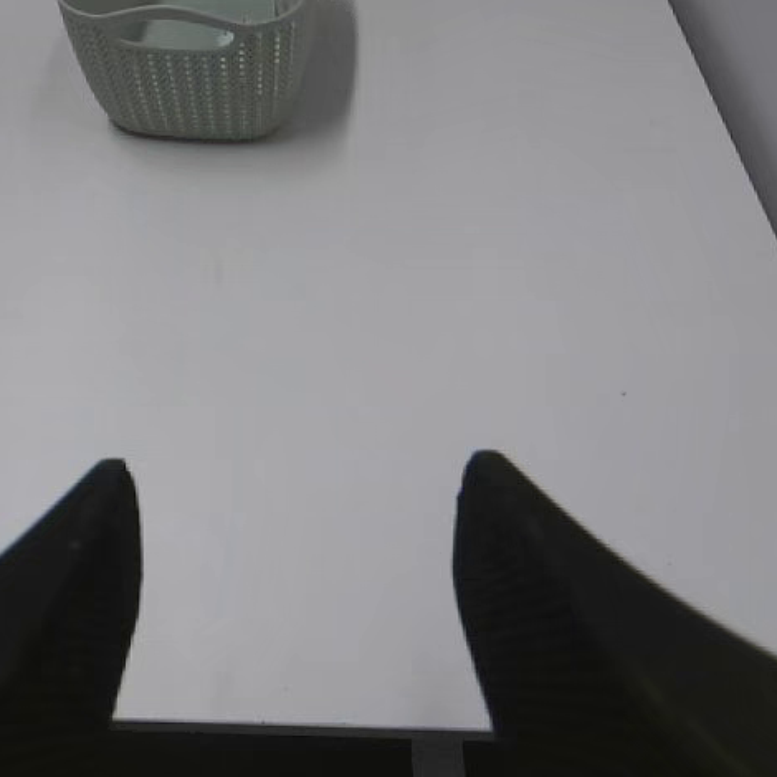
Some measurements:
* **fingertip move to the basket located at [192, 68] (L/R, U/D, F/B):** left 5.5 cm; up 2.7 cm; forward 39.1 cm
